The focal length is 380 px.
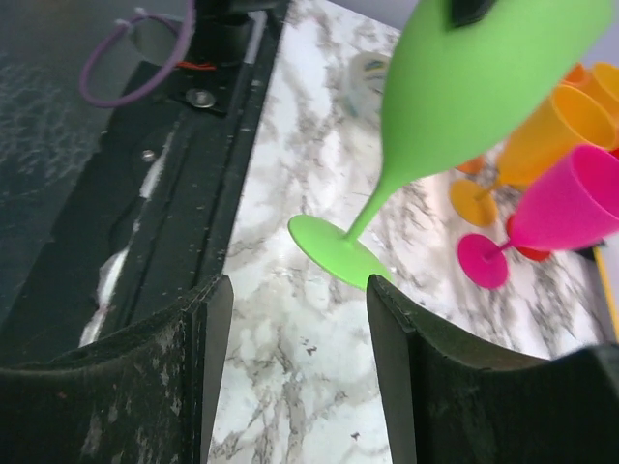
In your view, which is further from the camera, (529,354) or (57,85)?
(529,354)

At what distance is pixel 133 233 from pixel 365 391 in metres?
0.25

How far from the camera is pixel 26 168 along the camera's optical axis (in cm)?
33.7

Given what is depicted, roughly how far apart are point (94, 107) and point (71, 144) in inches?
2.12

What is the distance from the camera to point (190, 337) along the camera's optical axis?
0.10 metres

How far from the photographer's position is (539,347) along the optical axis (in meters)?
0.43

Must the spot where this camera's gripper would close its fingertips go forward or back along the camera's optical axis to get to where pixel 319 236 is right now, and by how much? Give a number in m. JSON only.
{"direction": "forward", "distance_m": 0.075}

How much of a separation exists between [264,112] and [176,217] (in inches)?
7.24

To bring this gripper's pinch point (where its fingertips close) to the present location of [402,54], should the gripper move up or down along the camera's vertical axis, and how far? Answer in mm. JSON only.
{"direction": "up", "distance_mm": 106}

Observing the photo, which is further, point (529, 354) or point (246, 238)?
point (529, 354)

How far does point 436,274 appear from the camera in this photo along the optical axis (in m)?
0.43

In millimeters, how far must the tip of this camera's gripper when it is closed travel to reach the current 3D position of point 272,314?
207

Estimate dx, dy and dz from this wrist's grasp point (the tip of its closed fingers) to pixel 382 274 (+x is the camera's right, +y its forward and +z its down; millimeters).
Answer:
(49, 85, 5)

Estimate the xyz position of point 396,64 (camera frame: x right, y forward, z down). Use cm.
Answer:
(4.1, 18.4, -8.3)

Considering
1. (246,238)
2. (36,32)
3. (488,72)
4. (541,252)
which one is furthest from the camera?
(541,252)

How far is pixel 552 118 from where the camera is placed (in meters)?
0.36

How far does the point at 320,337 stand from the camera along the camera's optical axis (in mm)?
351

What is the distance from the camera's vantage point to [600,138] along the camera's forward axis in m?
0.39

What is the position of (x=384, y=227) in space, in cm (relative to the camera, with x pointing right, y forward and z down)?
(8.3, 43.9, -0.8)

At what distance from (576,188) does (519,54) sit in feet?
0.69

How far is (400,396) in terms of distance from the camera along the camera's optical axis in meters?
0.09

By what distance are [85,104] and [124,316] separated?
0.763 feet

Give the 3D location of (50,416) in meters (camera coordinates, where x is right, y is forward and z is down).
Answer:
(-0.036, 0.052, 0.025)

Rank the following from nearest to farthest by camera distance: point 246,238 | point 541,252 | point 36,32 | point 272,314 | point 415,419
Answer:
point 415,419
point 272,314
point 246,238
point 36,32
point 541,252

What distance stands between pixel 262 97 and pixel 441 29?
35.1cm

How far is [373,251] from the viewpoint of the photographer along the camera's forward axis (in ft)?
1.37

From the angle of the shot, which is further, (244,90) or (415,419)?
(244,90)
